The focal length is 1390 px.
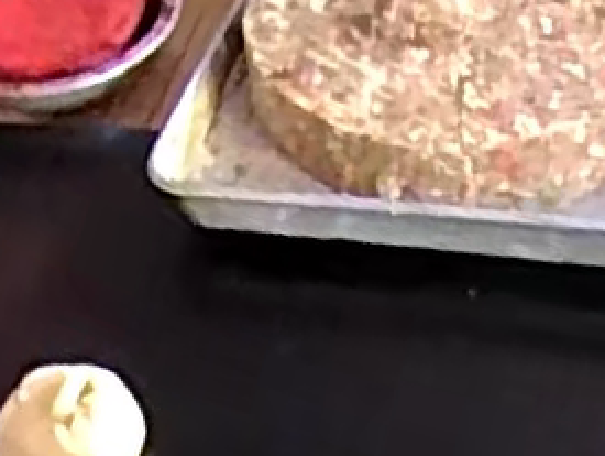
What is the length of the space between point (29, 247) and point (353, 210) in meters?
0.27

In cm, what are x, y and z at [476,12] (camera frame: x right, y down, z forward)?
(12.4, -15.4, 98.5)

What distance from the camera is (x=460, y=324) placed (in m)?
0.88

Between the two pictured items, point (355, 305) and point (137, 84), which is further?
point (137, 84)

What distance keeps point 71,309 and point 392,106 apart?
0.886 ft

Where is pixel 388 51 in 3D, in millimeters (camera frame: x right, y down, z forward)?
(59, -120, 950)

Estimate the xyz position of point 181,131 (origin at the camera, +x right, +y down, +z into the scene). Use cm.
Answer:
(-8.2, -6.6, 95.7)

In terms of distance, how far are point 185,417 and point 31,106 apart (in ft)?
0.98

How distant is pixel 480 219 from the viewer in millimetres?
839

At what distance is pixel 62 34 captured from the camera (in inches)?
42.10

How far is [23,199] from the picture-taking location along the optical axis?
1.02 m

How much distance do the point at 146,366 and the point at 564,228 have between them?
282 mm

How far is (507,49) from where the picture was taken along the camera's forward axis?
37.67 inches

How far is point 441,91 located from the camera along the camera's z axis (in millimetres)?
916

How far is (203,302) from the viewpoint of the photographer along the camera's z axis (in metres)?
0.95

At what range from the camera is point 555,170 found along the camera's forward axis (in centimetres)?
89.4

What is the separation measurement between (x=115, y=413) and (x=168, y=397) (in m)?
0.11

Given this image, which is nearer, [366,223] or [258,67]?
[366,223]

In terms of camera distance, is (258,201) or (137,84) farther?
(137,84)

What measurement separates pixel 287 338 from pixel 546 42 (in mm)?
272

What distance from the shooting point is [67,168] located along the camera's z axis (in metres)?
1.02
